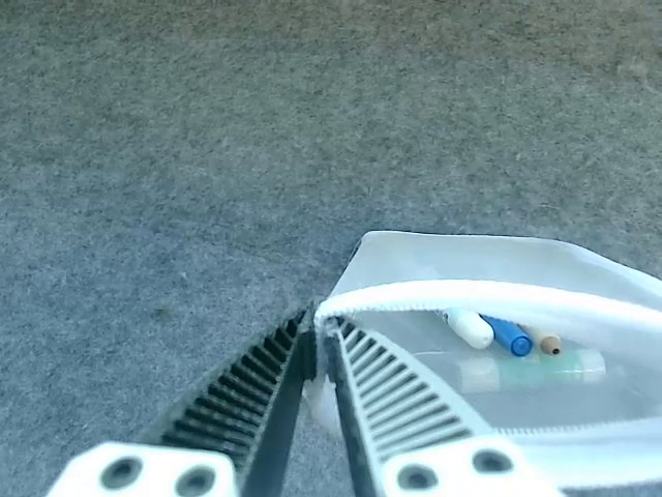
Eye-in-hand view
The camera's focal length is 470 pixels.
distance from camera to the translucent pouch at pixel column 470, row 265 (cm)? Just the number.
26.9
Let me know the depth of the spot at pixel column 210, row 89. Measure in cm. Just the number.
32.1
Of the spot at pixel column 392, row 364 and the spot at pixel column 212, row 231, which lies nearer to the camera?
spot at pixel column 392, row 364
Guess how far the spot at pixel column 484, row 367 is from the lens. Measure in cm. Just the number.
24.8
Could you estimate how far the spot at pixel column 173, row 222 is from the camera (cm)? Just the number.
29.5
